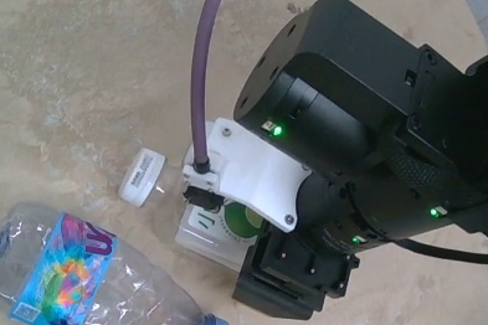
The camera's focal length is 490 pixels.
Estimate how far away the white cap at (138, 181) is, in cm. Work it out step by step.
Actual size ≈ 4.1 cm
Edges: (129, 201), (154, 151)
Size in the image = √((154 − 129)² + (201 − 151)²) = 56 px
Distance = focal length × actual size / size in the image = 490 × 4.1 / 56 = 35.9 cm
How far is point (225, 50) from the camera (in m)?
0.45
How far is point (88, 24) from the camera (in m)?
0.39
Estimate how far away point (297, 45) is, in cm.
18.8
